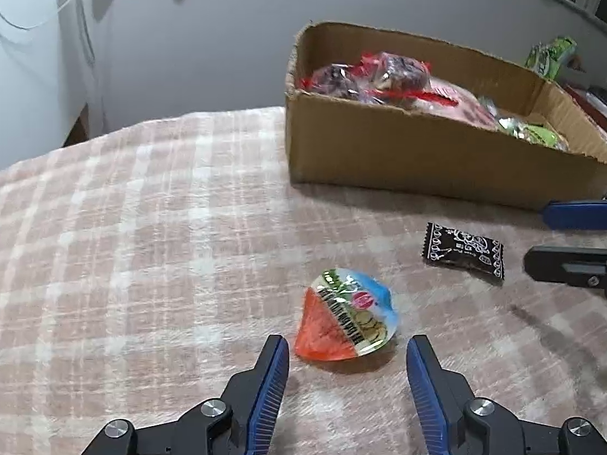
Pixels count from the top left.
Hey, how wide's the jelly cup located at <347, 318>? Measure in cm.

I'd put it at 4.2 cm.

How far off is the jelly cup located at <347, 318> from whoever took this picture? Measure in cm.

Roughly 14.0 cm from the viewpoint.

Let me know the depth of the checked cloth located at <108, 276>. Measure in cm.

The camera is 15.0 cm from the checked cloth located at <108, 276>.

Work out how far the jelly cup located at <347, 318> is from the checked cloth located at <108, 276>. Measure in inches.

Around 5.2 in.

